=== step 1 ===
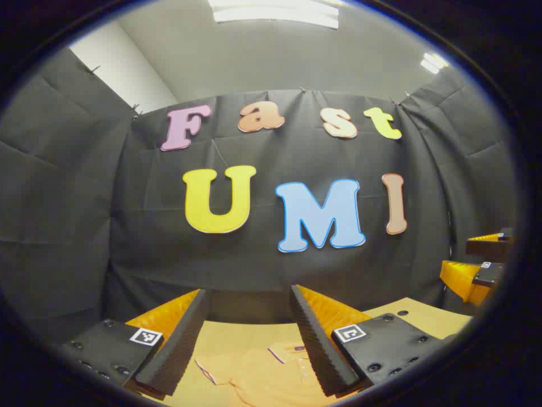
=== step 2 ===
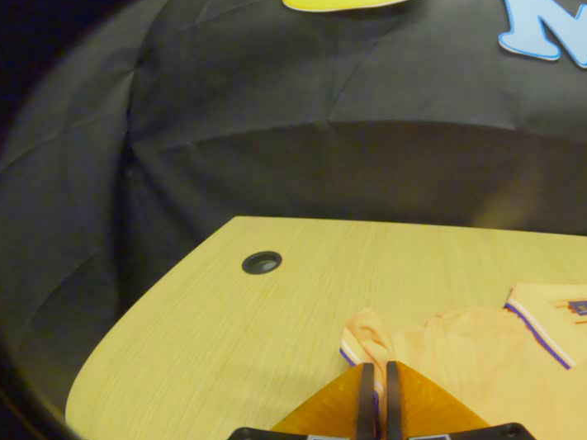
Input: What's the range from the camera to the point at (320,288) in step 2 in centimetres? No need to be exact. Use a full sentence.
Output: The distance from the camera to the point at (320,288) in step 2 is 28 centimeters.
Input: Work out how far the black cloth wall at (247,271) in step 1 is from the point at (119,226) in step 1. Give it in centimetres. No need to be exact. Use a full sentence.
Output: The distance from the black cloth wall at (247,271) in step 1 to the point at (119,226) in step 1 is 77 centimeters.
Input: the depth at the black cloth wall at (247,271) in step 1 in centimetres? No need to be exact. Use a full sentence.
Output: The distance from the camera to the black cloth wall at (247,271) in step 1 is 70 centimeters.
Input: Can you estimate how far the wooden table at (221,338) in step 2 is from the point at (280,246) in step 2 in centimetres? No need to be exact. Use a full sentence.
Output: The real-world distance between the point at (280,246) in step 2 and the wooden table at (221,338) in step 2 is approximately 19 centimeters.
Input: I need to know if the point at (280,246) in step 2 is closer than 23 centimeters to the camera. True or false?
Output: False
